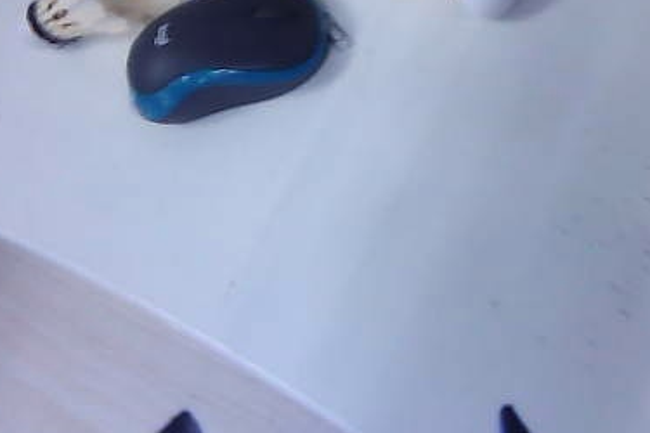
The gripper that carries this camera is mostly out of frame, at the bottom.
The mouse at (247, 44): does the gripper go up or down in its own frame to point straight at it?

down

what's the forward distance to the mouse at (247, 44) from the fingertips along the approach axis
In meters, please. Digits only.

0.25

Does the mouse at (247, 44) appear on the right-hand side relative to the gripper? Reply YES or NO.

NO.

